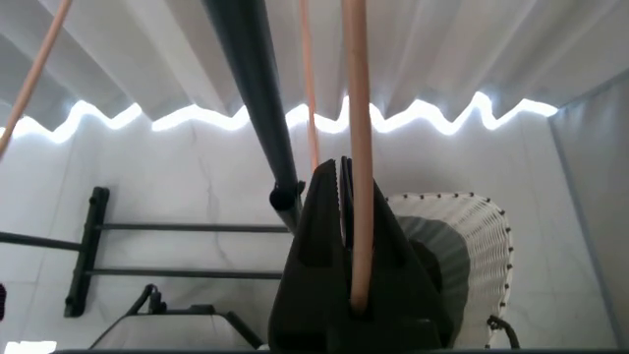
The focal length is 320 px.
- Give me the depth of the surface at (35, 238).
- 81.5 cm
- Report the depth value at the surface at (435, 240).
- 79.9 cm
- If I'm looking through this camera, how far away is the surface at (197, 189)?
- 107.7 cm
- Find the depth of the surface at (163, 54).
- 88.5 cm
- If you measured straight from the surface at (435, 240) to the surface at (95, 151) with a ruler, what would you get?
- 115.4 cm
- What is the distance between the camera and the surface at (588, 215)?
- 100.5 cm
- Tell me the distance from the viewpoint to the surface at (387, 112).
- 109.7 cm
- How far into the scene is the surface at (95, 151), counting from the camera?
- 111.4 cm
